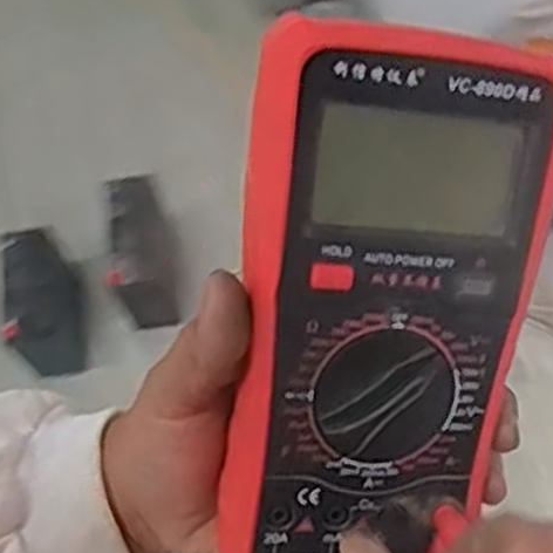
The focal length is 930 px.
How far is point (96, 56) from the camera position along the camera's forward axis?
6.012 ft

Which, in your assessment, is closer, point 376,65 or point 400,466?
point 376,65

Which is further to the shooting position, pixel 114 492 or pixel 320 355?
pixel 114 492

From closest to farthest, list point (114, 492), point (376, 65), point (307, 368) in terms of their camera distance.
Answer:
1. point (376, 65)
2. point (307, 368)
3. point (114, 492)

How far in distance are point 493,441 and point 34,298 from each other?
1.212m

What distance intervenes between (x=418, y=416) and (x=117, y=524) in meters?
0.120

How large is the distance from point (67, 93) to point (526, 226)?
1.685 metres

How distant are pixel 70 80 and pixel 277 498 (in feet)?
5.464

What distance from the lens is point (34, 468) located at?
1.114ft

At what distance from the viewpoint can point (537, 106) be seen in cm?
26.6

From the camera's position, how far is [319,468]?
28.7cm

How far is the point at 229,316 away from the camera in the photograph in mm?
269

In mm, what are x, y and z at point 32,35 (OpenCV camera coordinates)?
(-448, -441, 1811)

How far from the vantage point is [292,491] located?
288 millimetres

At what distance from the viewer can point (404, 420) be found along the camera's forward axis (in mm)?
291

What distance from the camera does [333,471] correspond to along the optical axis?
28.9 cm

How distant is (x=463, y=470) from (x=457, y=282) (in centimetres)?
6.6

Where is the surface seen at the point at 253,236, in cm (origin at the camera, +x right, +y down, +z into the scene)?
(-0.7, -1.2, 29.9)

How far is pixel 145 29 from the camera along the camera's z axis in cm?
177.2

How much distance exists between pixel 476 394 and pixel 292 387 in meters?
0.060

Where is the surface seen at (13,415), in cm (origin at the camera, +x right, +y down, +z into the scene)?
(-9.9, 5.3, 35.7)

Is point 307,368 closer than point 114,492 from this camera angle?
Yes

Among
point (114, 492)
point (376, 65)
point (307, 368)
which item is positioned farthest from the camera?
point (114, 492)
